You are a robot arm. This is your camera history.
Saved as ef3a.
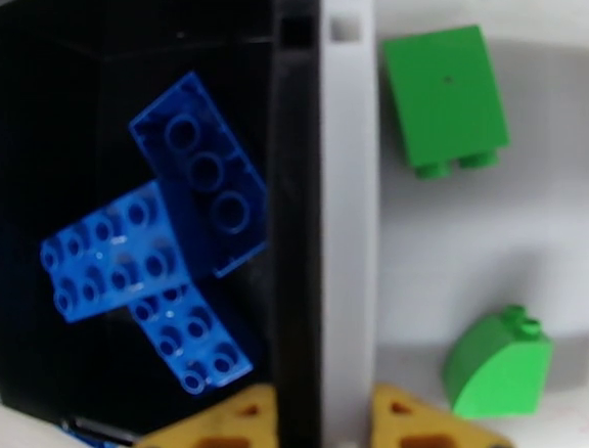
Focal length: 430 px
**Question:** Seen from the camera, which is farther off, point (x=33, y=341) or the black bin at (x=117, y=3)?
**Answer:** point (x=33, y=341)

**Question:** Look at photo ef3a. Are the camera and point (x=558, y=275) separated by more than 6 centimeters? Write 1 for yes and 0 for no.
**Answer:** 1

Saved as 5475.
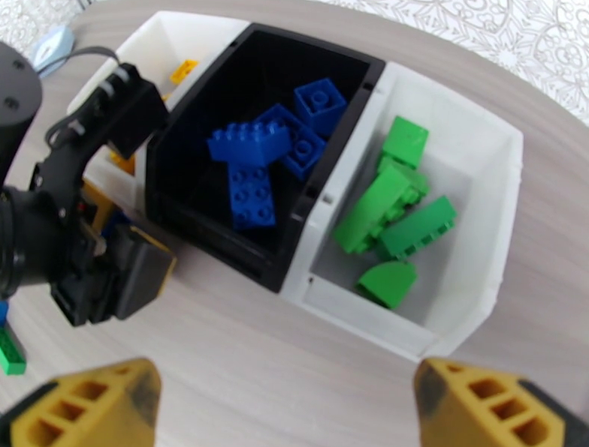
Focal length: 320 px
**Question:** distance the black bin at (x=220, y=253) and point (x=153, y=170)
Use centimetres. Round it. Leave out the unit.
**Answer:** 7

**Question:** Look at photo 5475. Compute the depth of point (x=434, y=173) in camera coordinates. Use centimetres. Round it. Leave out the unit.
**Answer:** 26

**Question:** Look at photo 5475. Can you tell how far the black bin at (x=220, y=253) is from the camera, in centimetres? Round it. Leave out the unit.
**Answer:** 21

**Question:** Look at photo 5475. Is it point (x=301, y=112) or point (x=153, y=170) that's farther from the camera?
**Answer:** point (x=301, y=112)

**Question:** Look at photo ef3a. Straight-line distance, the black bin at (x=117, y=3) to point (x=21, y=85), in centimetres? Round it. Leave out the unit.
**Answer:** 5

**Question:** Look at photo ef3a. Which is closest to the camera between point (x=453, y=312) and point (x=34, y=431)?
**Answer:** point (x=453, y=312)

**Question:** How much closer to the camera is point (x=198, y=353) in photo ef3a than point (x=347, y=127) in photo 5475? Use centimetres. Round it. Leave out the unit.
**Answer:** 3

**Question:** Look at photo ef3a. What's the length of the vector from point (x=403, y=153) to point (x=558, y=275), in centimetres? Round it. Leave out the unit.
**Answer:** 8

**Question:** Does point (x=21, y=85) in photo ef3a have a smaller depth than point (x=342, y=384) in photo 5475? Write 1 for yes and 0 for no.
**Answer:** 1

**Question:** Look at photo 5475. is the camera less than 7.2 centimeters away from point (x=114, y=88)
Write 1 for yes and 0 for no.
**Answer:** 0

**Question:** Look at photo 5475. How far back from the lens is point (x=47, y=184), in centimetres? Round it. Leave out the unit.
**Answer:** 14

